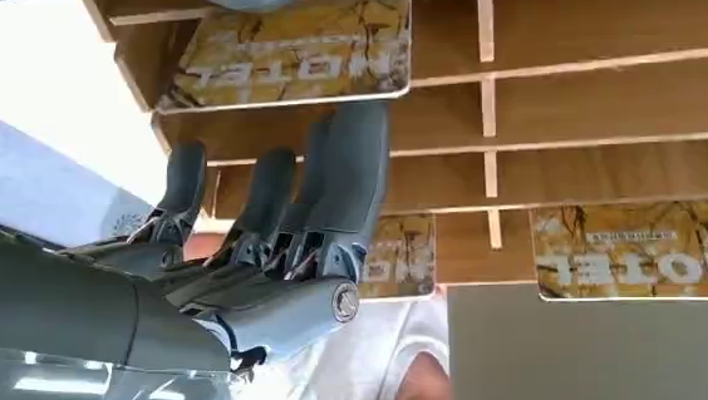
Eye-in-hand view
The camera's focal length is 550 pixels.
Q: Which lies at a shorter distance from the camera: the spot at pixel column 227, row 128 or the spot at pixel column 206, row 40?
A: the spot at pixel column 206, row 40
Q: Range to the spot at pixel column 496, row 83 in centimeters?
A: 17.2 cm
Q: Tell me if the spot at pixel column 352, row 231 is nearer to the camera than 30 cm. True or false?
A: true
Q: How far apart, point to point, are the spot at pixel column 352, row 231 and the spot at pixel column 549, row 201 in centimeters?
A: 7.7 cm
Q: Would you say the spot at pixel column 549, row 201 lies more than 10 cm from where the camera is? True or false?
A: true
